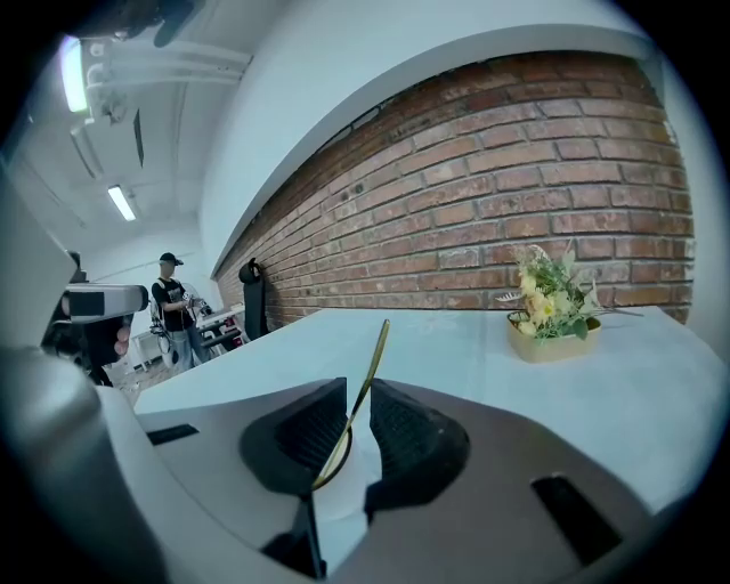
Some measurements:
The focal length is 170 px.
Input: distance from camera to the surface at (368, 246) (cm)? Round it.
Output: 59 cm
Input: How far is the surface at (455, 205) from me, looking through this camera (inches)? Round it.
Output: 15 in
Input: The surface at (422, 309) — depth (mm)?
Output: 532 mm
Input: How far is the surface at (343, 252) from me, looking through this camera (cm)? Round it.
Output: 67 cm
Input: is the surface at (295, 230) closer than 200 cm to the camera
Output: Yes
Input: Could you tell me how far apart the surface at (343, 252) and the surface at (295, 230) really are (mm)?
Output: 355 mm
